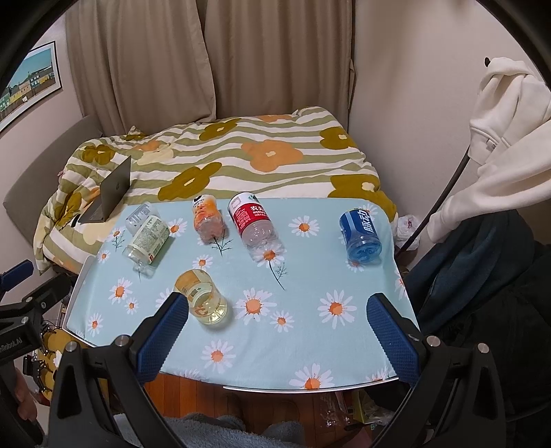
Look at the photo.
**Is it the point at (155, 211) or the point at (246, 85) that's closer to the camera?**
The point at (155, 211)

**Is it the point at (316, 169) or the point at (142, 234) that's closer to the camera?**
The point at (142, 234)

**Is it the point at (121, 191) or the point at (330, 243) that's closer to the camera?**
The point at (330, 243)

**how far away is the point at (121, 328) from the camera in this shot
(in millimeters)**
~290 mm

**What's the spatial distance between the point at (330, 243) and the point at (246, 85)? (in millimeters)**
~1400 mm

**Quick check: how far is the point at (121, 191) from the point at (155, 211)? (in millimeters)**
~672 mm

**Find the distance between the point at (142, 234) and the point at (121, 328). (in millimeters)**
~193 mm

